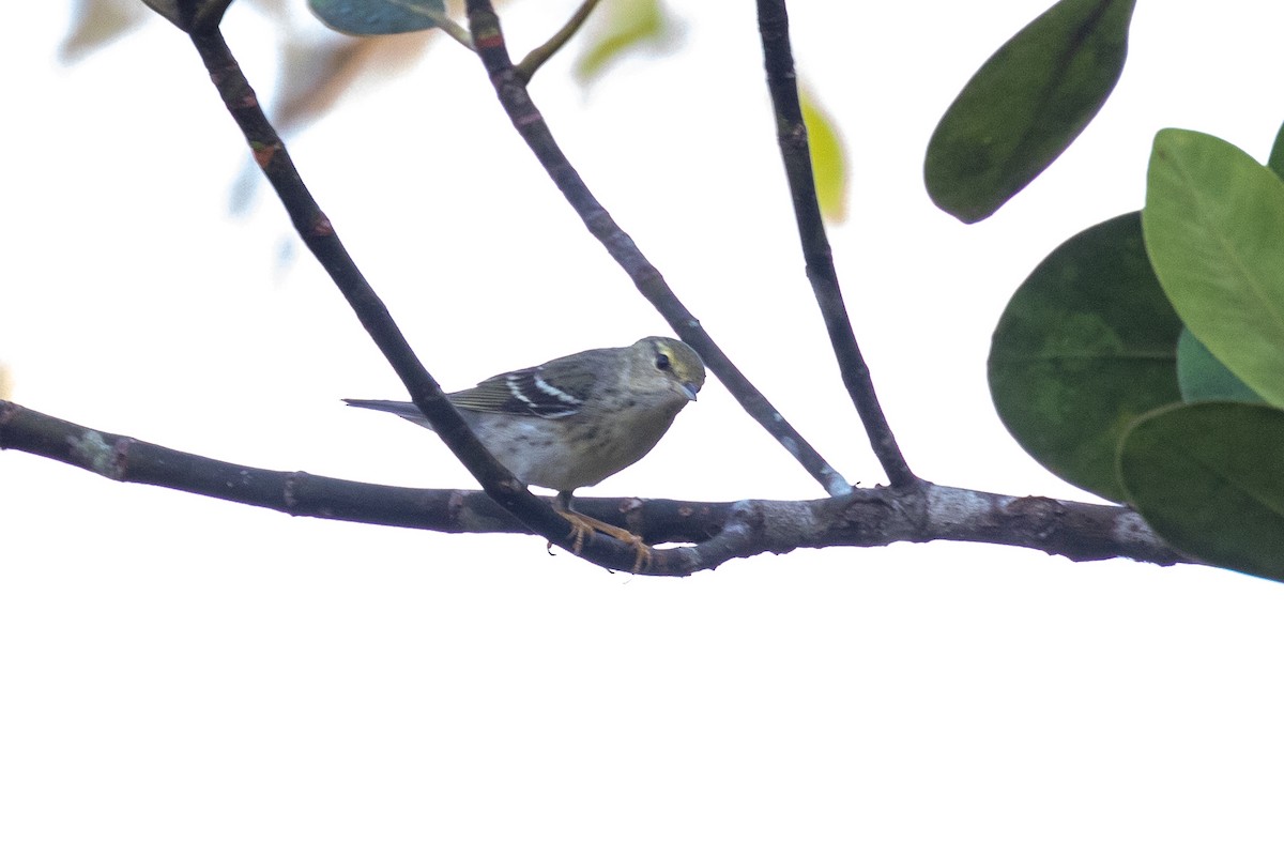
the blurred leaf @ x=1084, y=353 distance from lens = 63 centimeters
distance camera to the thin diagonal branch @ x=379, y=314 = 68 centimeters
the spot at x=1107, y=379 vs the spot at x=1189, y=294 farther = The spot at x=1107, y=379
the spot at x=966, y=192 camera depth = 69 centimeters
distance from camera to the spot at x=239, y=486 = 79 centimeters
